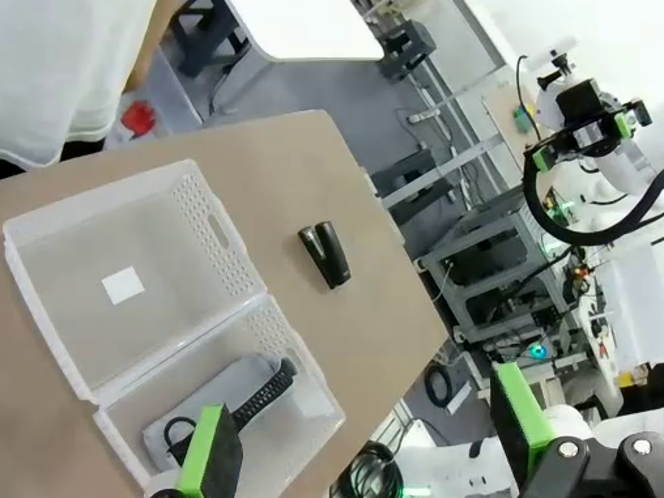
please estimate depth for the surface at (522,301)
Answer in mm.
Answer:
The surface at (522,301) sits about 2401 millimeters away.
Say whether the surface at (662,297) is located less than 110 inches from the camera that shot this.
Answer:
yes
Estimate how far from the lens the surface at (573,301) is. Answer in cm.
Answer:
The camera is 214.7 centimeters from the surface at (573,301).
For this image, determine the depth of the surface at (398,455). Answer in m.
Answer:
Close to 0.909 meters.
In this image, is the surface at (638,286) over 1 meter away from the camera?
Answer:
yes
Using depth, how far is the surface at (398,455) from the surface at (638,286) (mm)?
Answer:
Looks like 1599 millimeters.
